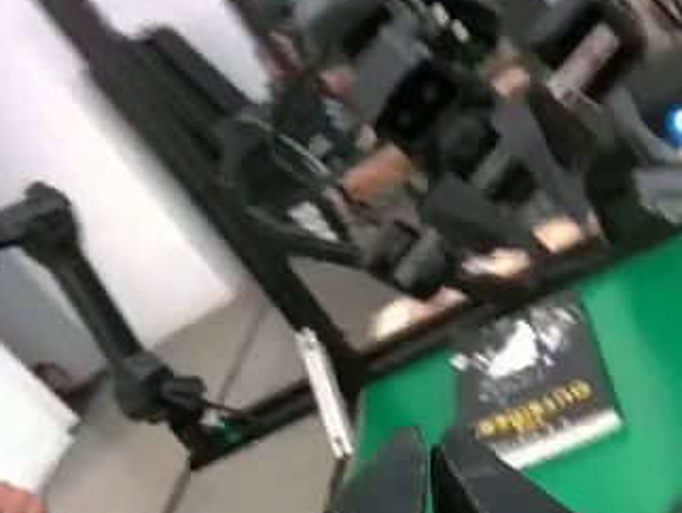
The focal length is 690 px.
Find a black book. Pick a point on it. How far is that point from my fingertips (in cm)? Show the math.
Where the fingertips would meet: pixel (441, 466), depth ~ 10.9 cm
Black book: pixel (534, 388), depth ~ 50.8 cm
Ahead = object depth - fingertip depth = 50.8 - 10.9 = 39.9 cm
Right of the fingertips ~ 10.8 cm
Down from the fingertips ~ 1.1 cm
Straight-line distance = sqrt(ahead**2 + right**2 + down**2) = sqrt(39.9**2 + 10.8**2 + 1.1**2) = 41.4 cm
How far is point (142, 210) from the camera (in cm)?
351.9
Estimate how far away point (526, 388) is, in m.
0.513
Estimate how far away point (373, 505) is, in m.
0.077
